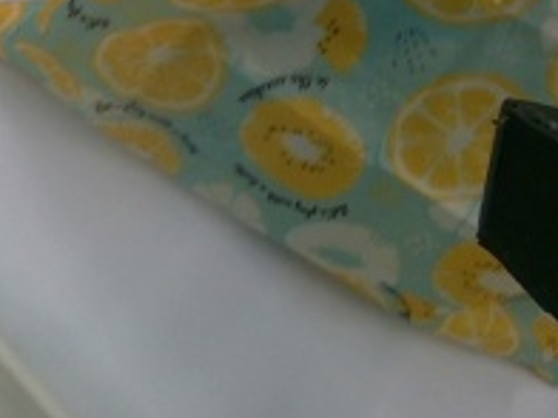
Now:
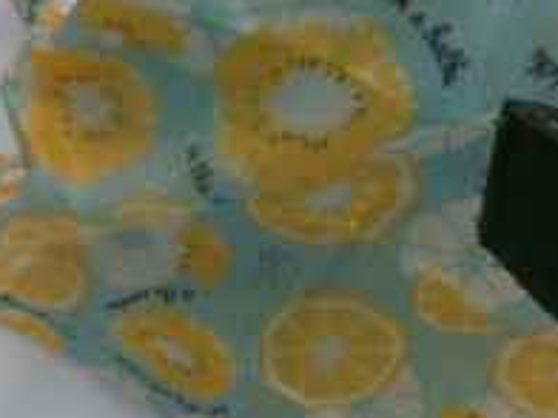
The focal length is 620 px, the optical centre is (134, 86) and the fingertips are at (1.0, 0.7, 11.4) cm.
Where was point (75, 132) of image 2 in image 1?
out of view
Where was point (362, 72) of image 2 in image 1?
out of view
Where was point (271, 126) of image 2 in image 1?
out of view
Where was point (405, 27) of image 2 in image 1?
out of view
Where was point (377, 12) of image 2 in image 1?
out of view
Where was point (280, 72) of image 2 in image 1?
out of view
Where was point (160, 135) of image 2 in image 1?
out of view
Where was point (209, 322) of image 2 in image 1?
[342, 109]
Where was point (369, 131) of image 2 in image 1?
out of view
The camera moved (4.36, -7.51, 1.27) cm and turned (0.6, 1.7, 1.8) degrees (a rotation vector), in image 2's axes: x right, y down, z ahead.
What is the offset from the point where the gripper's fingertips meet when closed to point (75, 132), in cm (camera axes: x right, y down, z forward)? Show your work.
In image 1: out of view, so can't triangulate
Depth ≈ 17.8 cm
Right of the camera = (x − centre x) × depth ÷ focal length = (75 − 134) × 17.8 ÷ 620 = -1.7 cm
Down from the camera = (y − centre y) × depth ÷ focal length = (132 − 86) × 17.8 ÷ 620 = 1.3 cm
Offset = (right, down, depth) − fingertips = (-1.7, 1.3, 17.8) − (1.0, 0.7, 11.4) = (-2.7, 0.6, 6.4) cm
Between the fingers? no
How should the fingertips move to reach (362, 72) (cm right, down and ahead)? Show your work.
In image 1: out of view, so can't triangulate
Depth ≈ 13.5 cm
Right of the camera = (x − centre x) × depth ÷ focal length = (362 − 134) × 13.5 ÷ 620 = 5.0 cm
Down from the camera = (y − centre y) × depth ÷ focal length = (72 − 86) × 13.5 ÷ 620 = -0.3 cm
Offset = (right, down, depth) − fingertips = (5.0, -0.3, 13.5) − (1.0, 0.7, 11.4) = (4.0, -1.0, 2.1) cm
Between the fingers? no
